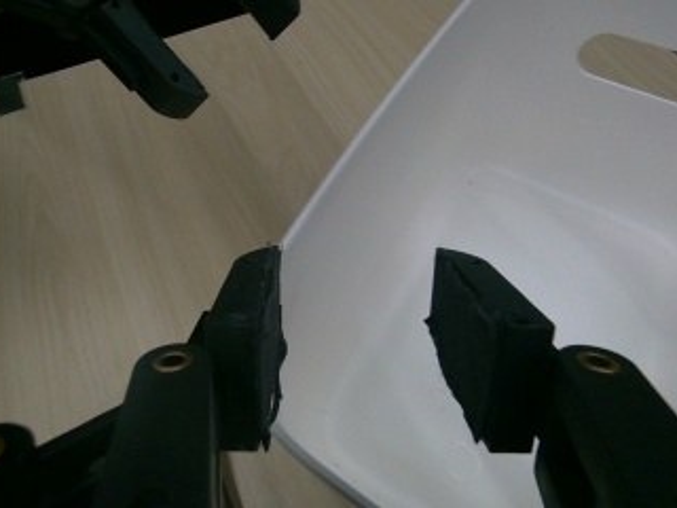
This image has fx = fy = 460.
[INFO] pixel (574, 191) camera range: 12.8 inches.
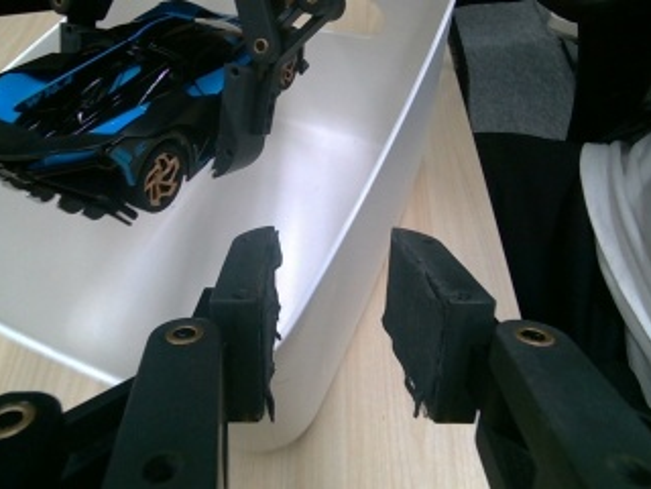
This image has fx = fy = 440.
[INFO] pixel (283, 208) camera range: 13.1 inches.
